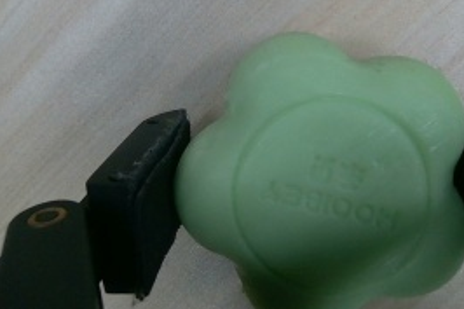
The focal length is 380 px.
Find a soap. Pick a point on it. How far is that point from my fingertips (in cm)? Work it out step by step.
Where the fingertips would meet: at (311, 137), depth ≈ 11.4 cm
Soap: at (318, 198), depth ≈ 6.9 cm
Forward = object depth - fingertip depth = 6.9 - 11.4 = -4.5 cm
Right of the fingertips ≈ -0.2 cm
Down from the fingertips ≈ 0.8 cm
Distance = √(forward² + right² + down²) = √((-4.5)² + (-0.2)² + 0.8²) = 4.6 cm
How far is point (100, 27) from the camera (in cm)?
10.8
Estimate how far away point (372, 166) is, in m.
0.07
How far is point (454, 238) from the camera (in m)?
0.08
